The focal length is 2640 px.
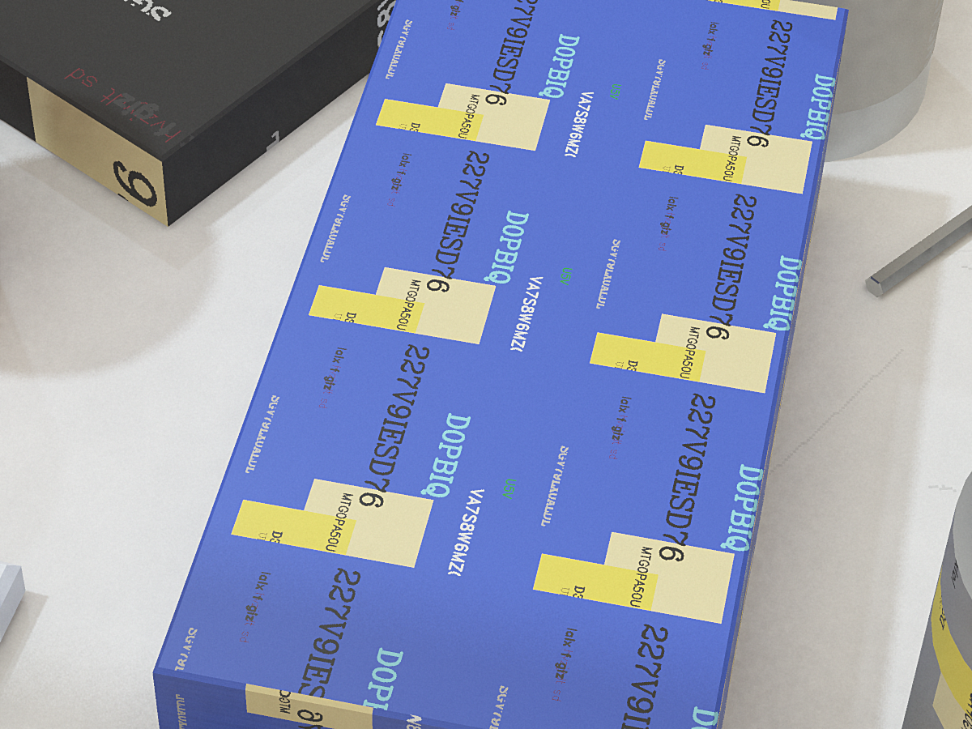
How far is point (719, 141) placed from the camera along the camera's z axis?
53.1 centimetres

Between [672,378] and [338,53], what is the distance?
0.162 meters

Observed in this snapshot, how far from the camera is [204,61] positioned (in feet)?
1.969

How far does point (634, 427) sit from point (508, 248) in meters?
0.050

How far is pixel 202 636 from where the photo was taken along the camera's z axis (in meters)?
0.446

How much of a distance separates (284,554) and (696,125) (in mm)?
135

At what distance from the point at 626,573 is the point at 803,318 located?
0.456 ft

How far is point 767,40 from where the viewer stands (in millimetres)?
552

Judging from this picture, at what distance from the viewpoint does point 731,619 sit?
45.1 cm

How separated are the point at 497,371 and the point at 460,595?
5.2 cm

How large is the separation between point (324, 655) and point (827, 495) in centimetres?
14.3

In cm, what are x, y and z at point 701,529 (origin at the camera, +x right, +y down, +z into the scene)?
(3.8, 2.9, 46.4)

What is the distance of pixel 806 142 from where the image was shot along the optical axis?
53.1 centimetres

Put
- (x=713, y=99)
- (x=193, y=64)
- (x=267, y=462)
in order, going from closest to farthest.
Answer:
(x=267, y=462)
(x=713, y=99)
(x=193, y=64)

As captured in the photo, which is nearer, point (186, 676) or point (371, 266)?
point (186, 676)

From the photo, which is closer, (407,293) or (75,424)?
(407,293)

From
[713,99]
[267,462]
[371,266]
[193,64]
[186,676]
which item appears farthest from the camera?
[193,64]

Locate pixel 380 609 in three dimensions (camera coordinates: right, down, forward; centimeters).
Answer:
(-1.8, 4.2, 45.1)

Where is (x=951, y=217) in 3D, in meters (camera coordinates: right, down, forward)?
(0.106, -0.033, 0.602)

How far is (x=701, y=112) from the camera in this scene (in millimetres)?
536

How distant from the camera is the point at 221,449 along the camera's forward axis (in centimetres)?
55.2

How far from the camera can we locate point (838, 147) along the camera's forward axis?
61.1 centimetres
